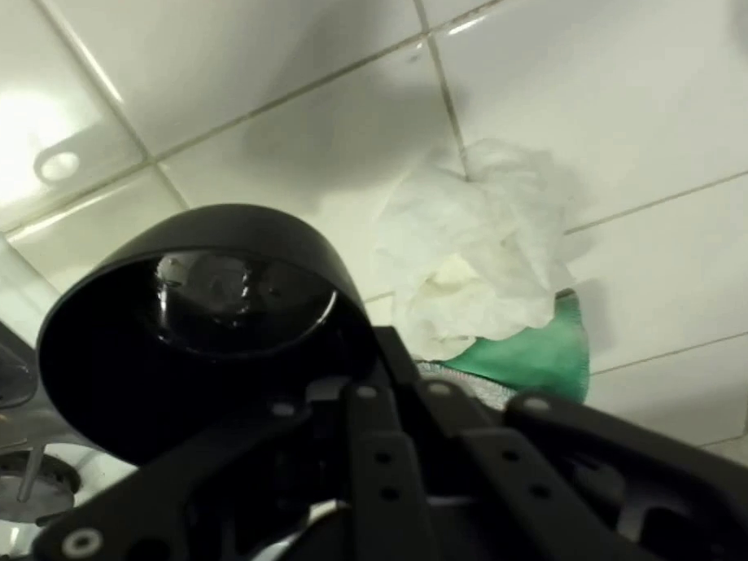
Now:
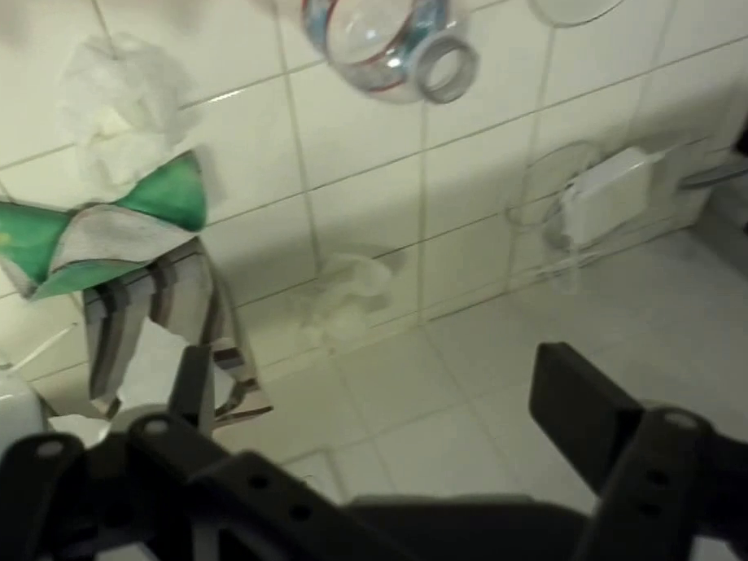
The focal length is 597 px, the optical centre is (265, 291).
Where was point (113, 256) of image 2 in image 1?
hidden
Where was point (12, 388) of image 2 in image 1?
hidden
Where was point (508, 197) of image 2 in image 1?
out of view
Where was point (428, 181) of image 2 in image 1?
out of view
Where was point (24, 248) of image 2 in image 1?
hidden
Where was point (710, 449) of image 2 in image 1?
on the gripper
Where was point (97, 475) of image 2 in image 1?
on the gripper
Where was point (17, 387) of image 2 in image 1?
hidden
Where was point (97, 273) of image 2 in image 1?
hidden
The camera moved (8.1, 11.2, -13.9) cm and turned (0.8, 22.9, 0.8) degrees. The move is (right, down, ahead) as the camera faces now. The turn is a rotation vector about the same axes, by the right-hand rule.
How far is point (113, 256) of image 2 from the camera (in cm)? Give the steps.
Same point in image 1: hidden, so can't triangulate
Depth by eye ≈ 47.6 cm
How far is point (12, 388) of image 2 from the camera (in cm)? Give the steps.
Same point in image 1: hidden, so can't triangulate
Depth by eye ≈ 59.6 cm
